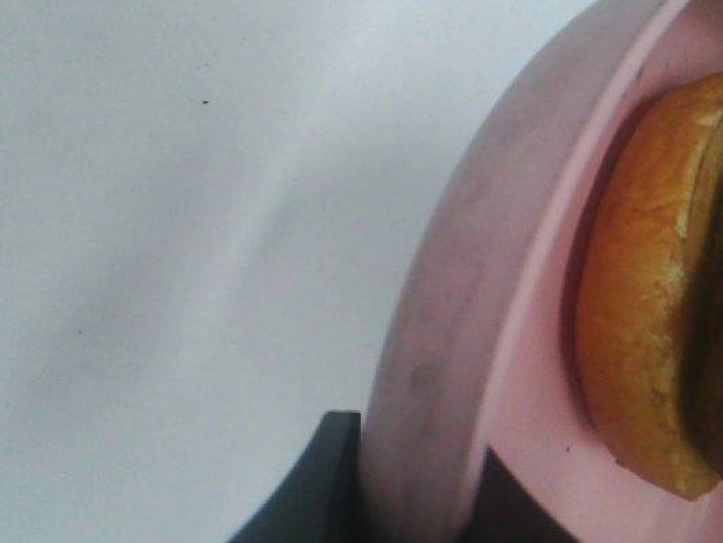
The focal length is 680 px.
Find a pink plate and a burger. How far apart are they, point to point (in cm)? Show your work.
Pink plate: pixel (446, 350), depth: about 8.1 cm
Burger: pixel (678, 294), depth: about 12.7 cm
Difference across the image: about 4.7 cm
Depth difference = 12.7 - 8.1 = 4.6 cm
Distance = sqrt(difference across the image^2 + depth difference^2) = sqrt(4.7^2 + 4.6^2) = 6.6 cm
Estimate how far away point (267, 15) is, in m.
0.259
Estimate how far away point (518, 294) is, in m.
0.076
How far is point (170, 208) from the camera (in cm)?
23.7
